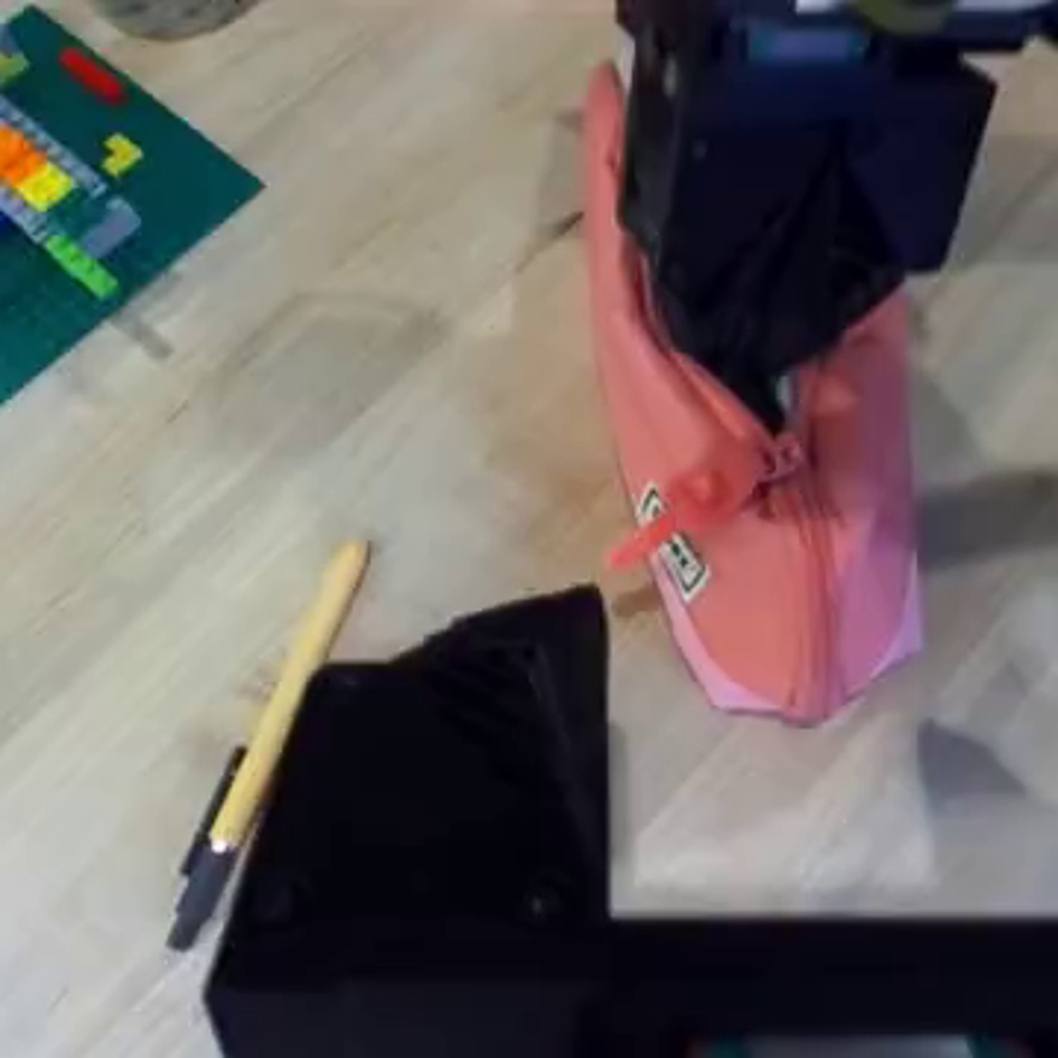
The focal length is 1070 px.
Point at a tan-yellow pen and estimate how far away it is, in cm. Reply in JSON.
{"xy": [216, 847], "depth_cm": 34.3}
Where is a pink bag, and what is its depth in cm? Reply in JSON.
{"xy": [771, 533], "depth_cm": 29.7}
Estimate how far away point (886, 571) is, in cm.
32.6
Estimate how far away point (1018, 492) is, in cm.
39.0
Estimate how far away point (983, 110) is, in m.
0.27
